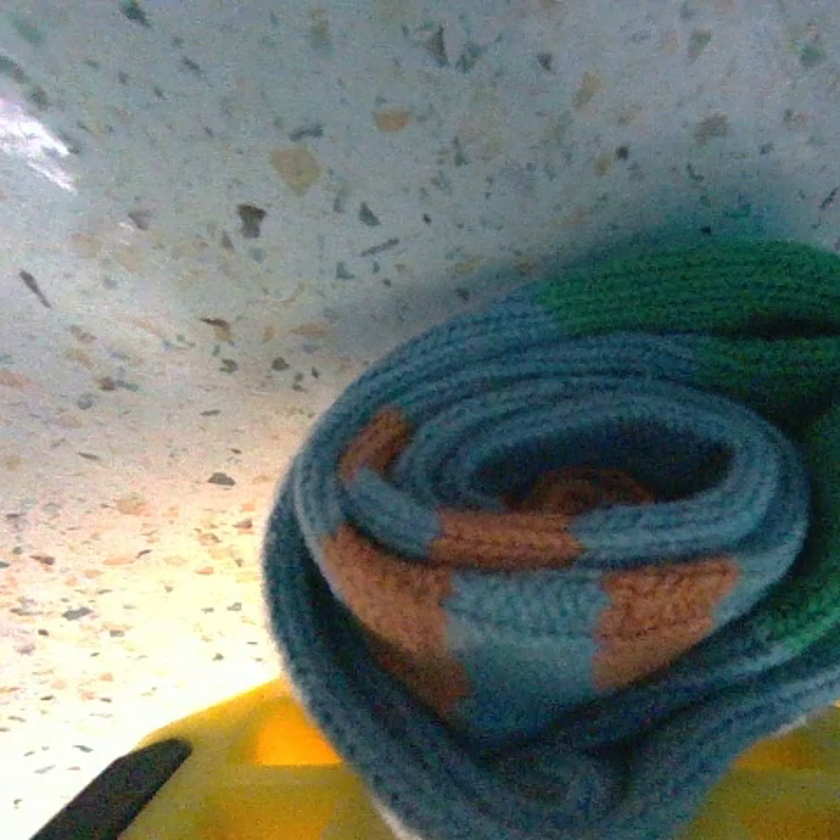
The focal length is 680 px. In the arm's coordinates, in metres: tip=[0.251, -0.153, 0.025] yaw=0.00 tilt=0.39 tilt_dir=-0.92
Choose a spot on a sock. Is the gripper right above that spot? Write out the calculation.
Sock: pixel (620, 560)
Going straight down, the gripper lands at: (493, 552)
Error right in the picture ≈ 0.007 m
Error up in the picture ≈ 0.040 m
Picture right, in the arm's axes = (cos(yaw), sin(yaw)) = (cos(0.00), sin(0.00)) = (1.000, 0.000)
Picture up, in the arm's axes = (-sin(yaw), cos(yaw)) = (0.000, 1.000)
Move = error right × picture right + error up × picture up = 0.007 × (1.000, 0.000) + 0.040 × (0.000, 1.000) = (0.007, 0.040) m
Target = tip + move = (0.251, -0.153) + (0.007, 0.040) = (0.258, -0.113) m
Distance to move = √(0.007² + 0.040²) = 0.041 m
Lined up (within 0.02 m)? 0.041 ≥ 0.02, so no
